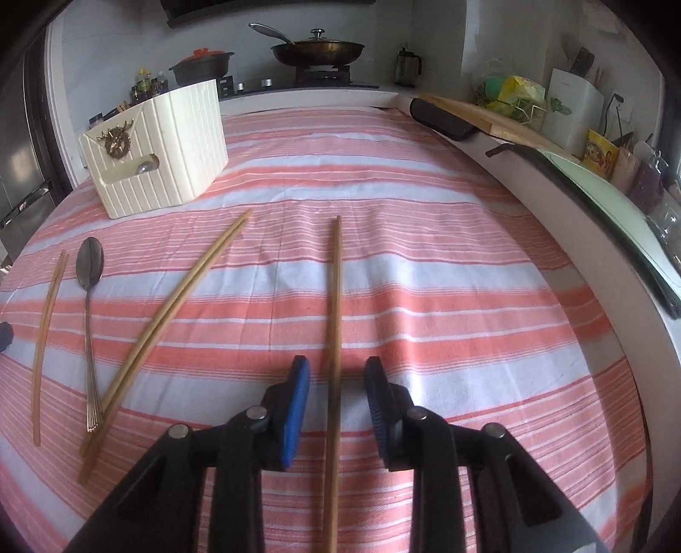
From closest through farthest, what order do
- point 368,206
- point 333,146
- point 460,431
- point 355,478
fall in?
point 460,431 < point 355,478 < point 368,206 < point 333,146

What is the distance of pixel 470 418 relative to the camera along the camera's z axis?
10.6 centimetres

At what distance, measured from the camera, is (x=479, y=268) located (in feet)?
0.565

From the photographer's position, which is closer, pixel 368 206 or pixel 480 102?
pixel 368 206

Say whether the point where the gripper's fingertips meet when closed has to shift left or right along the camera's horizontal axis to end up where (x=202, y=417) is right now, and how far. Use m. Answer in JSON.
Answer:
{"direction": "left", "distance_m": 0.066}

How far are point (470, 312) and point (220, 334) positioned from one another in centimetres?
15.0

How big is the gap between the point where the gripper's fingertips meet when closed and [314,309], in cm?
3.6

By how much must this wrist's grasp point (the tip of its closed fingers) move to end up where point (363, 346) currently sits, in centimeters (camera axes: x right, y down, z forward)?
(1.3, -1.0, 0.3)

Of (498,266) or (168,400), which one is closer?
(168,400)

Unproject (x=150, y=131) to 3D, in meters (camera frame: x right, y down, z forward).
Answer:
(-0.174, -0.153, 0.162)

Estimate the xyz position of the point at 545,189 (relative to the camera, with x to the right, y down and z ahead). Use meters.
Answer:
(0.212, -0.106, 0.184)

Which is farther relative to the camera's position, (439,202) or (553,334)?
(439,202)

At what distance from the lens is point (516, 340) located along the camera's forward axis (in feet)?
0.436

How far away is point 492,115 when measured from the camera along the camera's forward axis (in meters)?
0.342

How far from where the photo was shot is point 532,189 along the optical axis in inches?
8.07

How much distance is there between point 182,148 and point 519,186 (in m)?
0.360

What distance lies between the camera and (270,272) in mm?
167

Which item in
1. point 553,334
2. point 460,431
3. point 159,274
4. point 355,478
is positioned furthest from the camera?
point 159,274

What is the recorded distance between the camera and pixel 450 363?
0.415 feet

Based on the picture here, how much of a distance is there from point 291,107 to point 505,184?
552 mm

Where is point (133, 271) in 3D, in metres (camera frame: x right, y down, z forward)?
(-0.169, -0.019, 0.171)

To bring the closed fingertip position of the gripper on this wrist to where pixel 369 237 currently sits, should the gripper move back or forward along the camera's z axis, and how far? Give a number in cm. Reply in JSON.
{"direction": "forward", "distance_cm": 6.0}

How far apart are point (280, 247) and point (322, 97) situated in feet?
1.904

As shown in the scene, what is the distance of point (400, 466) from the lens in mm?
63

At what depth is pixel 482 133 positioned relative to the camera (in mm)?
266

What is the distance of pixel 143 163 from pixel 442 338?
0.302m
